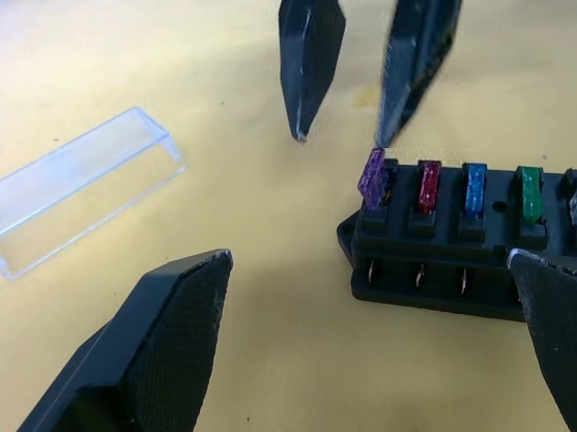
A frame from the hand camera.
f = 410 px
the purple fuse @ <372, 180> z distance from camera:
135 mm
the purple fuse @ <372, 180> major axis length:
21 mm
